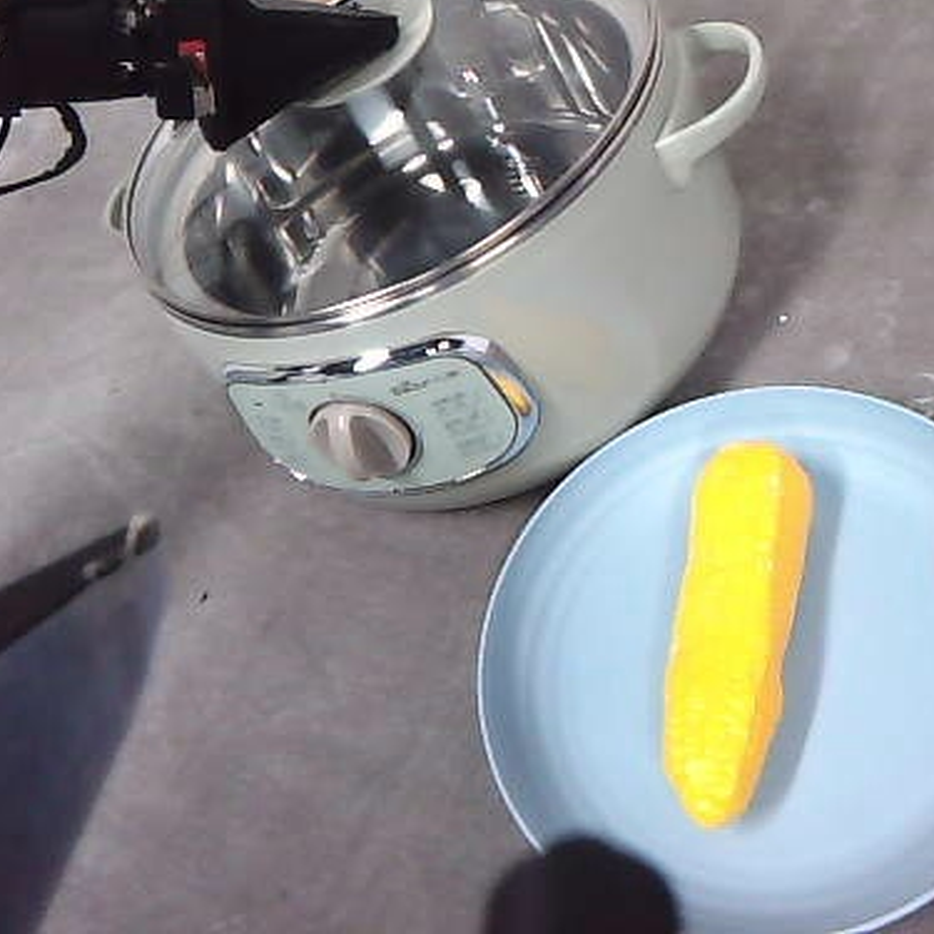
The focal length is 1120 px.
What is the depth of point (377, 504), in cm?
50.8
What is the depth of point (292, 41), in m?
0.41
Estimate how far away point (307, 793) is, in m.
0.42
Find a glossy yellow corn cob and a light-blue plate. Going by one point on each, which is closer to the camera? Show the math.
Glossy yellow corn cob: at (753, 491), depth ≈ 39.3 cm
Light-blue plate: at (880, 803), depth ≈ 34.5 cm
Compare the depths: 34.5 < 39.3
Closer: light-blue plate
